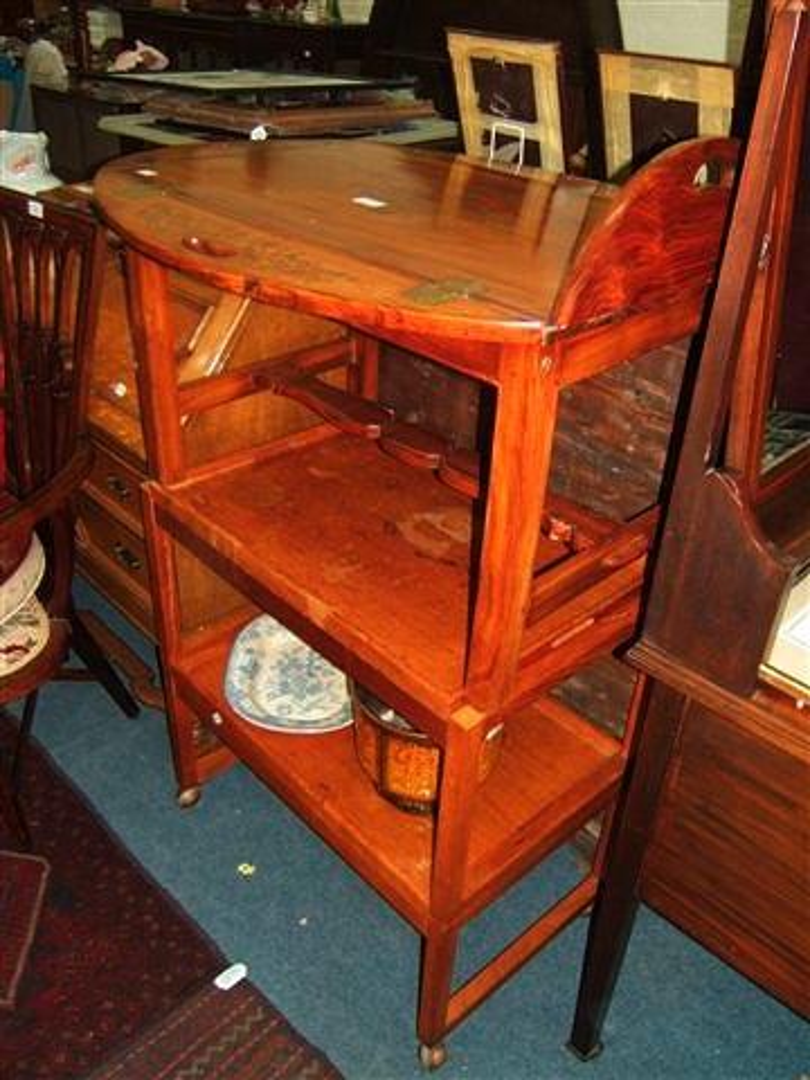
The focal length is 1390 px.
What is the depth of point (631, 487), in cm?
205.3
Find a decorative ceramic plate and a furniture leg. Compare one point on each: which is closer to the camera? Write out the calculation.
Decorative ceramic plate: at (284, 682), depth ~ 227.3 cm
Furniture leg: at (626, 865), depth ~ 178.9 cm
Compare the depths: 178.9 < 227.3
Closer to the camera: furniture leg
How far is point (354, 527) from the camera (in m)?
2.02
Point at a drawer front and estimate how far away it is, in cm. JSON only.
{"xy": [113, 550], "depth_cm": 262.5}
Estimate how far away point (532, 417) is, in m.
1.50
